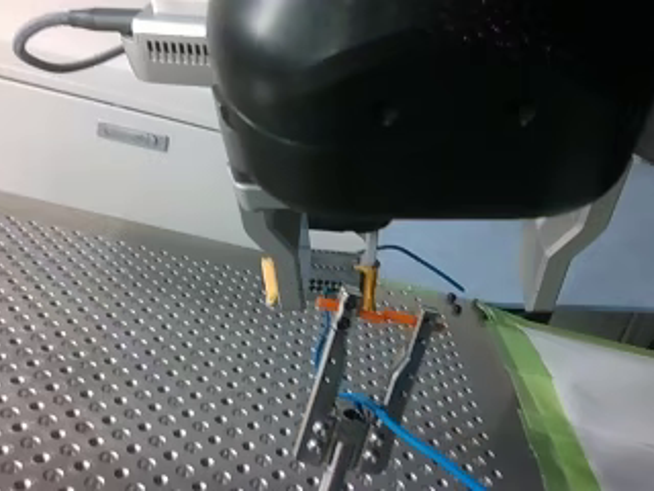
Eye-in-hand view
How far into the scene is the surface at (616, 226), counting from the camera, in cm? 85.0 centimeters
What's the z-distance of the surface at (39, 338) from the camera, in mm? 428 millimeters
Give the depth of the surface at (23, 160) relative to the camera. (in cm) 111.6 centimeters
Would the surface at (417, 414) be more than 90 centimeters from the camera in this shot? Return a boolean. false
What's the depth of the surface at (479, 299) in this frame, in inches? 26.9 inches
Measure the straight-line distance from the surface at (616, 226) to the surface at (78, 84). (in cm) 87.6 centimeters
